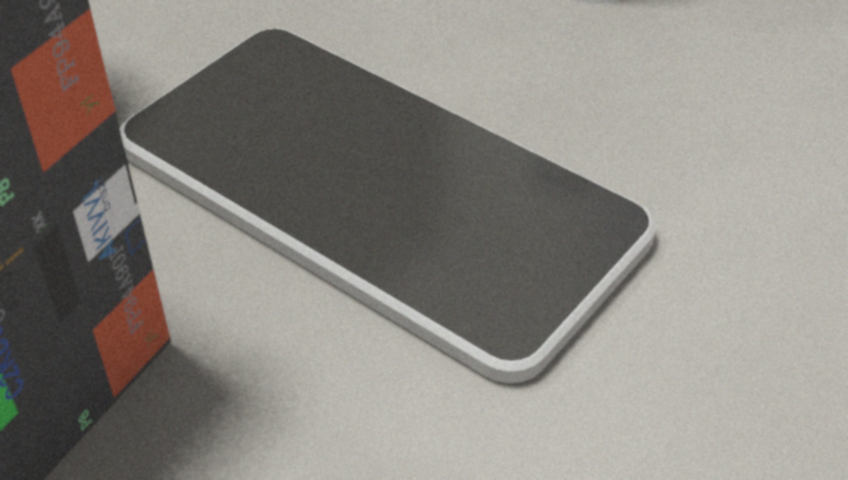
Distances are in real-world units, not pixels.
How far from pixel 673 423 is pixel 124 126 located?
188 mm

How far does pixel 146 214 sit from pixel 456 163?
93 mm

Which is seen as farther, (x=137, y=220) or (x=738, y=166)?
(x=738, y=166)

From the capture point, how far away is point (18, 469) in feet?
0.897

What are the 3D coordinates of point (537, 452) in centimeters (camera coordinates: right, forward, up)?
(2.8, 29.0, -5.2)

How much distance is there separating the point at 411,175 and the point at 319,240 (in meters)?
0.037

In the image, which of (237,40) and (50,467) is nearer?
(50,467)

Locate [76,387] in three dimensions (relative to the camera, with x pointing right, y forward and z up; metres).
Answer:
(-0.083, 0.282, -0.035)

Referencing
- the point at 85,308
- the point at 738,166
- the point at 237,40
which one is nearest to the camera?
the point at 85,308

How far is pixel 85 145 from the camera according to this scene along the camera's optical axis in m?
0.252

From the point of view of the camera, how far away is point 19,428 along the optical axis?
10.55 inches

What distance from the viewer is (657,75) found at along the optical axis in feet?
1.295

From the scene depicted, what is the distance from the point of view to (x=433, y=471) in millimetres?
287

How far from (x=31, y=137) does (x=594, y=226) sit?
0.161 metres

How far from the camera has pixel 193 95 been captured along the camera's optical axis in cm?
37.4

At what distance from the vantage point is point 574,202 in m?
0.340

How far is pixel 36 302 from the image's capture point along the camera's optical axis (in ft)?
0.842

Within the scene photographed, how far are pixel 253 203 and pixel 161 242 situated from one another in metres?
0.029

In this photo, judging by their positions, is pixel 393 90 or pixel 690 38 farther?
pixel 690 38

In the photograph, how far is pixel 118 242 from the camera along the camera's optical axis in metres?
0.276

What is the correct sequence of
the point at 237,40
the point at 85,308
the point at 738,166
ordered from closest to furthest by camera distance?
the point at 85,308 < the point at 738,166 < the point at 237,40

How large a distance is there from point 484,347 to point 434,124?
0.292ft

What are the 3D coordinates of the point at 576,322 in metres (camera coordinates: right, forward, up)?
(0.040, 0.311, -0.022)
